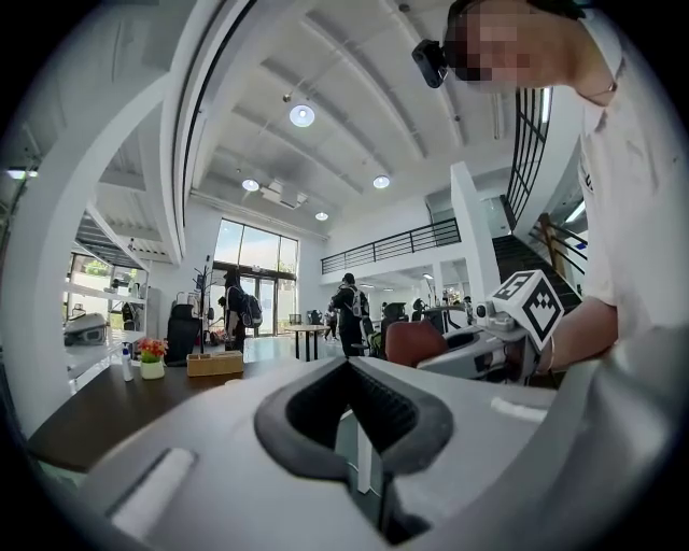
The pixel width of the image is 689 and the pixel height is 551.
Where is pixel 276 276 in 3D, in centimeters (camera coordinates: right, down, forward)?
(-278.6, 2.9, 619.0)

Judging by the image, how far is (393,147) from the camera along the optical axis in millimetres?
4220

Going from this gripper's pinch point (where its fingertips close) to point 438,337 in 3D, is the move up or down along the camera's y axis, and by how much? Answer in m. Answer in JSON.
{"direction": "down", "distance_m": 0.024}

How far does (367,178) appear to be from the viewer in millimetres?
5338

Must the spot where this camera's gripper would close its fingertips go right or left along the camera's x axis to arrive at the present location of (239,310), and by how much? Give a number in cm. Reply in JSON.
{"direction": "left", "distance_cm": 120.1}

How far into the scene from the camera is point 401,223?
16.975 feet

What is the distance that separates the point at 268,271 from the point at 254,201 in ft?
8.930

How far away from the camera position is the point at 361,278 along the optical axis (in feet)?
20.082

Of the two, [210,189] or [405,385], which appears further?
[210,189]

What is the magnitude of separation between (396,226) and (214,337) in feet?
22.365

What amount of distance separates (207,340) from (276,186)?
5.513 meters

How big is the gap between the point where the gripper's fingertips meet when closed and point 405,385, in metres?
0.049

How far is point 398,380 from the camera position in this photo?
2.74 inches

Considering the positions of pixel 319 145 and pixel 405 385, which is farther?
pixel 319 145

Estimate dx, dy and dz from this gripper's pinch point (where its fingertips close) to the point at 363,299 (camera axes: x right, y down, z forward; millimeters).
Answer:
(269, 333, 2420)

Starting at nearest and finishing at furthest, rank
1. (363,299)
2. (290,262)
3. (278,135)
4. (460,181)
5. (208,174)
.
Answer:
(460,181)
(363,299)
(278,135)
(208,174)
(290,262)

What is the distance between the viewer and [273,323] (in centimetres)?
582.2

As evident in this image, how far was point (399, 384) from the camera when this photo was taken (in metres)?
0.067

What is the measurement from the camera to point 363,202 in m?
6.174

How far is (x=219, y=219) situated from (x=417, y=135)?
696.3 cm

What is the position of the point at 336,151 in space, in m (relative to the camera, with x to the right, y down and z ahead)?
(-0.292, -3.873, 4.322)

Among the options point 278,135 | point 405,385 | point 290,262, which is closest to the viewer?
point 405,385

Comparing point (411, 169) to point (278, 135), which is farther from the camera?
point (411, 169)

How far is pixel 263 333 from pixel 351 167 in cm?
669.1

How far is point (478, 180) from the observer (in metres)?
3.807

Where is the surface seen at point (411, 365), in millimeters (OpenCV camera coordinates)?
(77, 106, 168)

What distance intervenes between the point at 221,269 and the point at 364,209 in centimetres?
569.6
